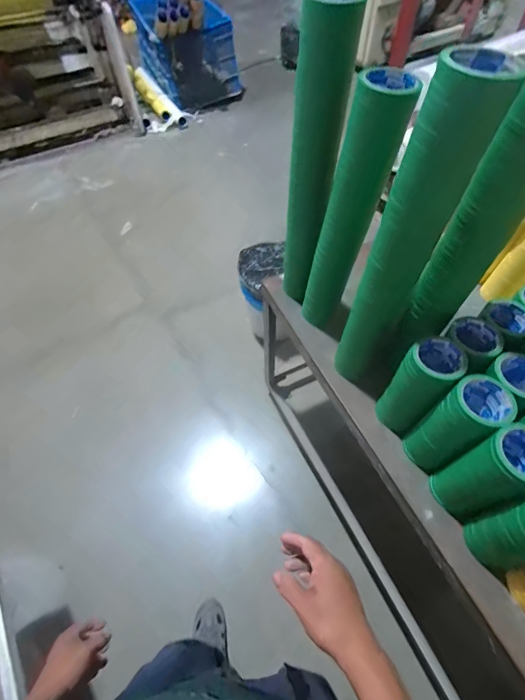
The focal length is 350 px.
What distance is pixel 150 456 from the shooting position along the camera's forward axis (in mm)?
1602

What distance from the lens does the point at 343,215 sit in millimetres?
725

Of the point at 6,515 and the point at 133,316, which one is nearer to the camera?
the point at 6,515

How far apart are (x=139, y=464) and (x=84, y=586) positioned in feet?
1.535

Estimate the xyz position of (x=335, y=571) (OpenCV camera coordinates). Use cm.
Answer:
(8.3, 25.3, 40.5)

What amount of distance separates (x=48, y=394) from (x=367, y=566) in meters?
1.557

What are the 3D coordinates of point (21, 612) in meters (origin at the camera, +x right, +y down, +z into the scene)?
(-0.805, 0.879, 1.186)

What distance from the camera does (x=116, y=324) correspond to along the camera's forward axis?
5.999 feet

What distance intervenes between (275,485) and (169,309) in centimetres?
104.3

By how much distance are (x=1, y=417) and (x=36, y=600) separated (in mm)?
801

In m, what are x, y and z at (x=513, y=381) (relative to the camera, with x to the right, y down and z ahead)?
(0.466, 0.059, 0.659)

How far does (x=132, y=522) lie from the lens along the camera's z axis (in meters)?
1.403

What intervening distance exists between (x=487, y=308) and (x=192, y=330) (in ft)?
4.626

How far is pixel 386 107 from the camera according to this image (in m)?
0.549

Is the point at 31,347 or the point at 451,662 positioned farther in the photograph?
the point at 31,347

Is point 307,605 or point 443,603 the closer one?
point 307,605

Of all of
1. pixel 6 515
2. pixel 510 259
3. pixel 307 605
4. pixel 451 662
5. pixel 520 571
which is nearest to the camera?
pixel 307 605

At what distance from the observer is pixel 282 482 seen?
140.2cm

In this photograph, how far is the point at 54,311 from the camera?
1.795 m

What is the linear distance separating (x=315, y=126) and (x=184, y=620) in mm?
1452

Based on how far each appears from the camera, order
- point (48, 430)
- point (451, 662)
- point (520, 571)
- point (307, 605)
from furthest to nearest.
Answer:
1. point (48, 430)
2. point (451, 662)
3. point (520, 571)
4. point (307, 605)

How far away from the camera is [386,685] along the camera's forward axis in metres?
0.339

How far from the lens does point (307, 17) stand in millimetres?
555
